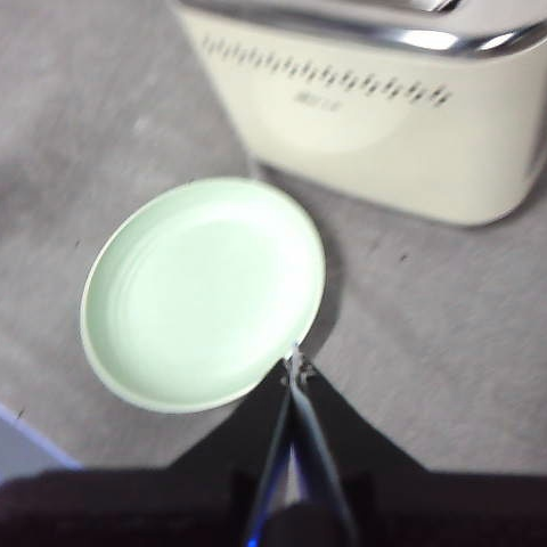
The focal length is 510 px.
Pushed sideways the short way to the frame's border, which border does the toaster hit, right or left? right
Which side of the image, right or left, is farther from the toaster? left
